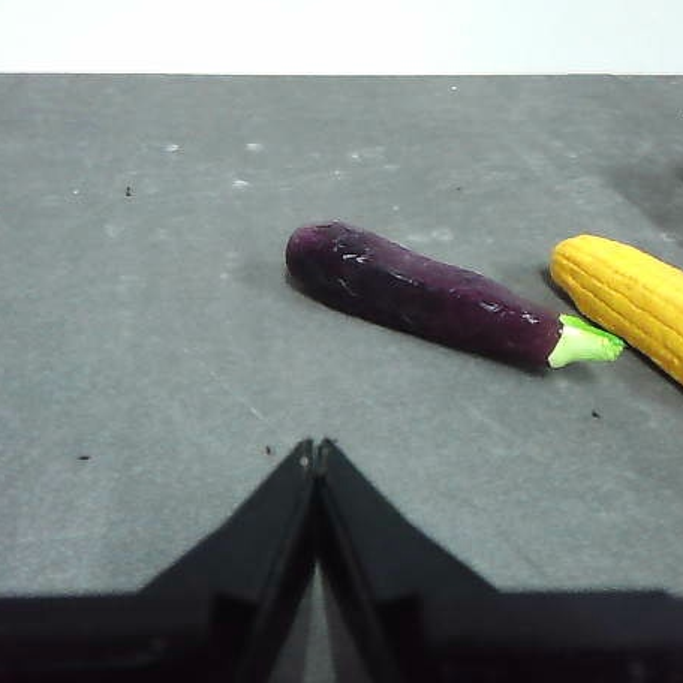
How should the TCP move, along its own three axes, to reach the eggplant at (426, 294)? Right by 5.3 centimetres / down by 2.9 centimetres / forward by 19.7 centimetres
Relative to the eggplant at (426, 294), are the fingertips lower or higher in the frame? Lower
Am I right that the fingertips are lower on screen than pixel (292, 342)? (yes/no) Yes
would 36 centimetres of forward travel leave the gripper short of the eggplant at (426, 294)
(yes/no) No
